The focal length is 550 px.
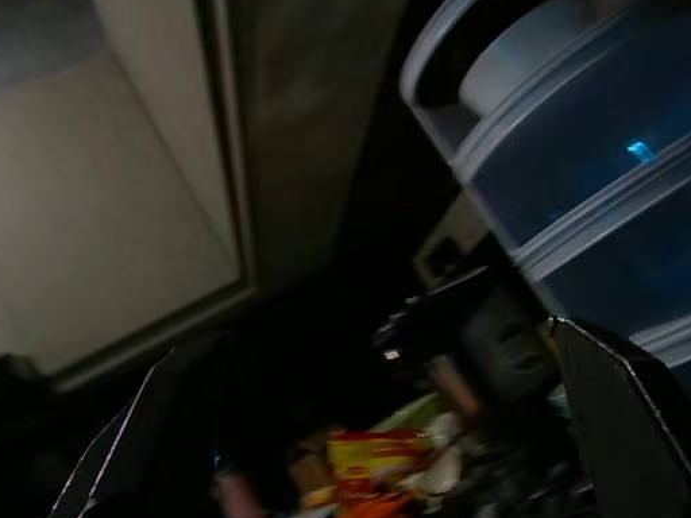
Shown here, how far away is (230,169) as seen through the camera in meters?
0.75

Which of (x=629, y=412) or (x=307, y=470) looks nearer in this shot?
(x=629, y=412)

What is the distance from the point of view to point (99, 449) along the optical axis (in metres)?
0.07

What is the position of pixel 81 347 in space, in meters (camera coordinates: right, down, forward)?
(-0.469, 0.157, 0.974)

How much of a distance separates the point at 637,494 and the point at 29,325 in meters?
1.08

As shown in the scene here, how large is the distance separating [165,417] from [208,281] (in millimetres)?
995

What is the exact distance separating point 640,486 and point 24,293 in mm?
1093

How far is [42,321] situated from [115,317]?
12.3cm

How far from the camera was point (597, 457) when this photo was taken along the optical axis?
0.09m

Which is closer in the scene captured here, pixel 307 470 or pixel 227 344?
pixel 227 344

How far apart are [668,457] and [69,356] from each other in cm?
105.0

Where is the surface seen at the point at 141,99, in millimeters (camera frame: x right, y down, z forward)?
(-399, -312, 1070)

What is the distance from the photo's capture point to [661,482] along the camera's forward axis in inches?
2.78

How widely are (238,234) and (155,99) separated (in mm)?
262

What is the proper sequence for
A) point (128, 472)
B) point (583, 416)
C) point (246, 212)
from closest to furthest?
point (128, 472) < point (583, 416) < point (246, 212)

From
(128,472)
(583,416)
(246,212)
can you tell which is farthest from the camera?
(246,212)

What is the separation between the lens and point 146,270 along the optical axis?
1.02 m

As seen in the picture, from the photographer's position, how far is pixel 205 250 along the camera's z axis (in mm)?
1056

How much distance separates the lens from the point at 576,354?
0.337 ft

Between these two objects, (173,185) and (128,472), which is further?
(173,185)

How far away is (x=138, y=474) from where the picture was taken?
6.8 centimetres

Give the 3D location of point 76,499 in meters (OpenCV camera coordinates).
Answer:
(-0.033, 0.029, 0.066)

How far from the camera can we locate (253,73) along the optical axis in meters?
0.57
